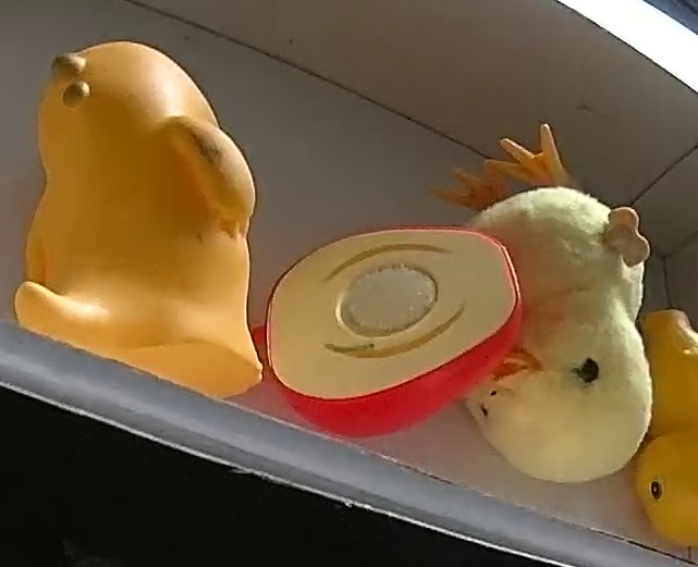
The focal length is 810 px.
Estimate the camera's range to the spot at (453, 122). About 284 millimetres from the camera.
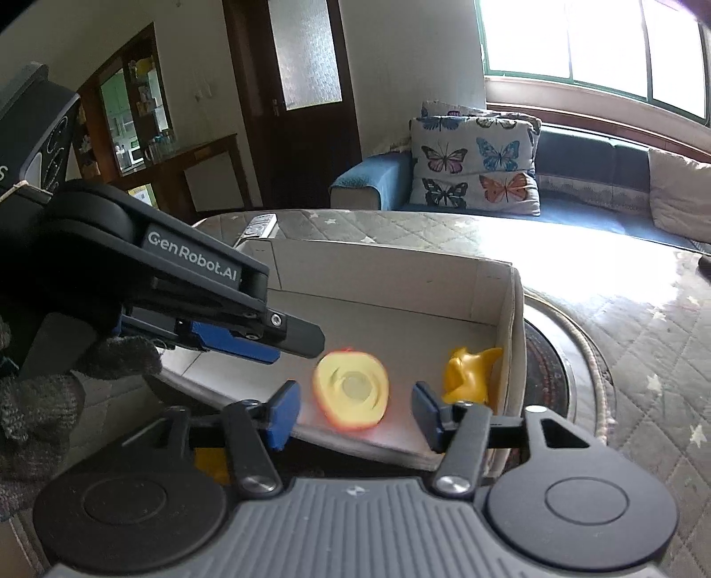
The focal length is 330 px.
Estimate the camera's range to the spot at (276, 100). About 2089 millimetres from the camera.
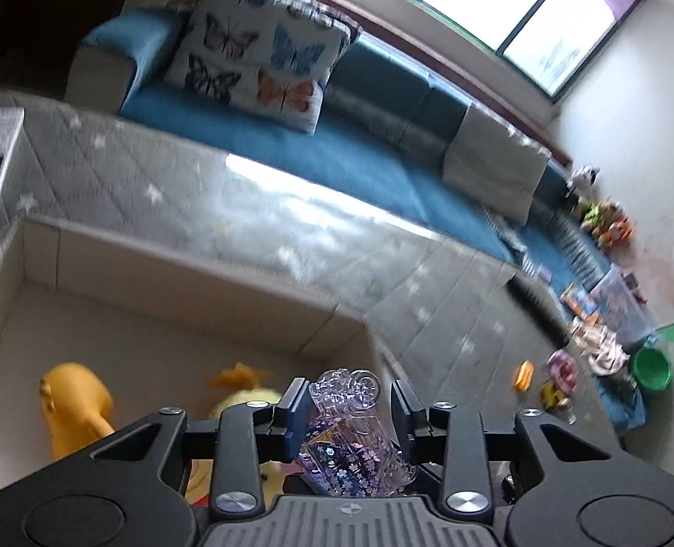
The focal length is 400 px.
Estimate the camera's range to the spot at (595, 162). About 2197 millimetres from the camera.
